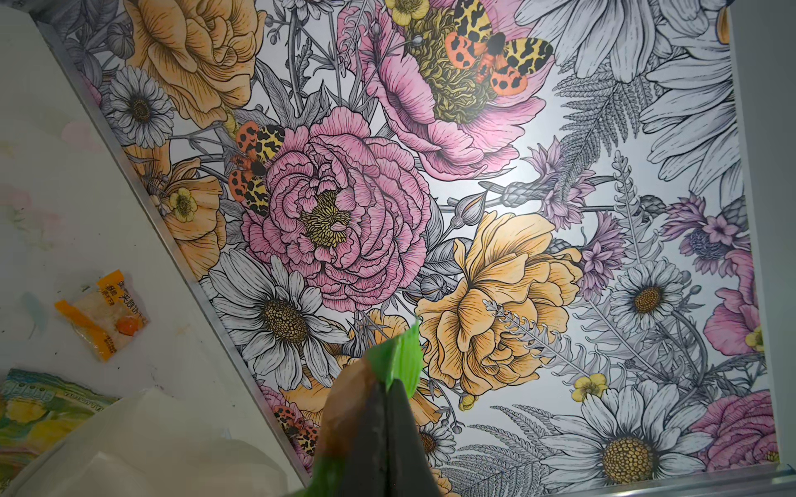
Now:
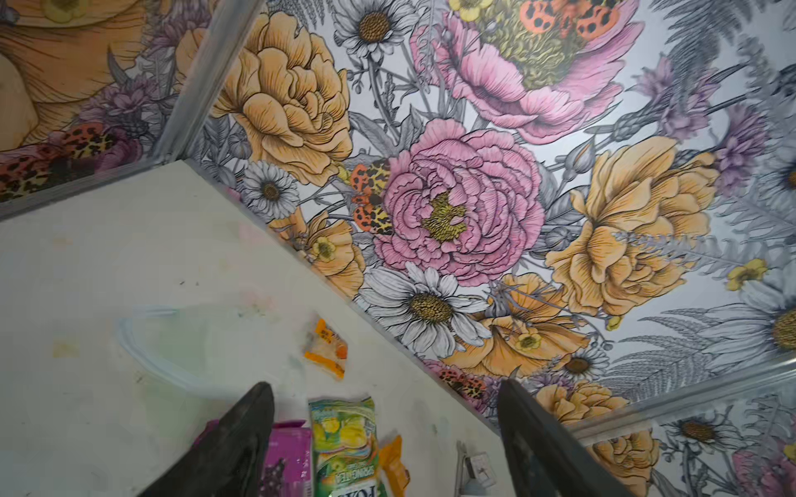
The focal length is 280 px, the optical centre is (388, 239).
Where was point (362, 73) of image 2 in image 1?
[283, 24]
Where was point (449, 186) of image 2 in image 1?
[340, 186]
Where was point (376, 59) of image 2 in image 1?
[300, 16]
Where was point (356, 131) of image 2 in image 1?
[258, 82]
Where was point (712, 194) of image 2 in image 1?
[574, 292]
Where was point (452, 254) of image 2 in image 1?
[324, 264]
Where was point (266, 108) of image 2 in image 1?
[166, 12]
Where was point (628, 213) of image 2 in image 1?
[502, 284]
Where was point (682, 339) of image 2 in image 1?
[526, 442]
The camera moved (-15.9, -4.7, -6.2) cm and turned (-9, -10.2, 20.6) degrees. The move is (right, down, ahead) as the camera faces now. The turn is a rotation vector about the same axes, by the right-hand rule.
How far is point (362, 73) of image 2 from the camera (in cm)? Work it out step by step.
In image 1: (283, 24)
Lens distortion: small, but non-square pixels can throw off triangulation
Depth by eye ~ 48.4 cm
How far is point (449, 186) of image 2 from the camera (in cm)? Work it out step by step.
In image 1: (340, 186)
Lens distortion: small
Without the rotation = (340, 186) rotated by (9, 10.2, -20.6) degrees = (365, 153)
Parallax in x = 365 - 449 = -84 px
Pixels from centre = 365 - 388 = -23 px
Depth = (focal length * move right - pixels from centre * move ahead) / parallax = (280 * (-15.9) - (-23) * (-6.2)) / (-84) = (-4452 - 142.6) / (-84) = -4594.6 / (-84) = 54.7 cm
